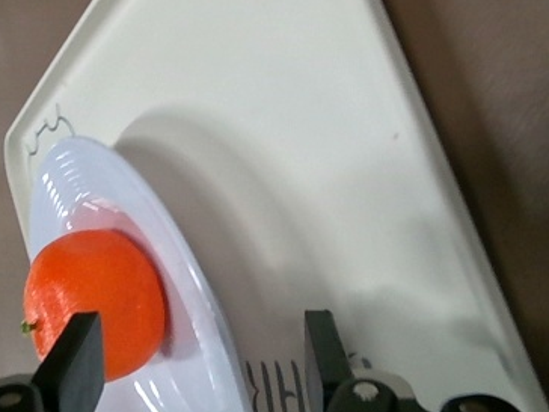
<question>if the hand moves 40 mm straight ahead, does it still fall short of the tray located at (266, 59)</question>
<answer>Yes</answer>
<question>Question for the scene: gripper goes 200 mm ahead in its facing direction — is the plate located at (118, 190) still beyond it?</question>
<answer>No</answer>
<question>Which way is the tray located at (266, 59), left or right of the gripper jaws?</question>
<answer>Right</answer>
<question>Self-check: in my camera frame, up or down to aim at the plate located at (118, 190)?</question>
<answer>Up</answer>
